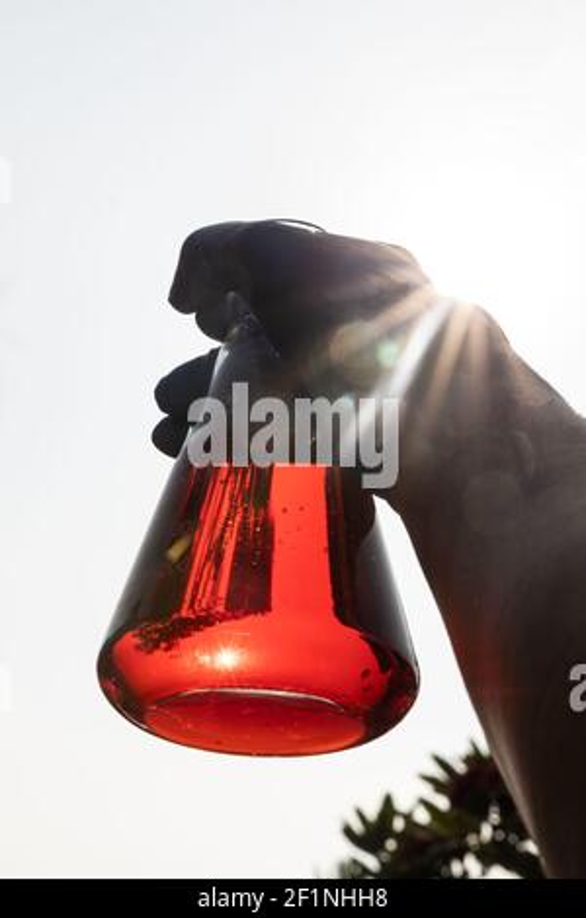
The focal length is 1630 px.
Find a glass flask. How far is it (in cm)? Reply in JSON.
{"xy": [258, 600], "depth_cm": 42.6}
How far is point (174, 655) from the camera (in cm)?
42.8
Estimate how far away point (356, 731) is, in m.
0.450
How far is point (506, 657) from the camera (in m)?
0.363
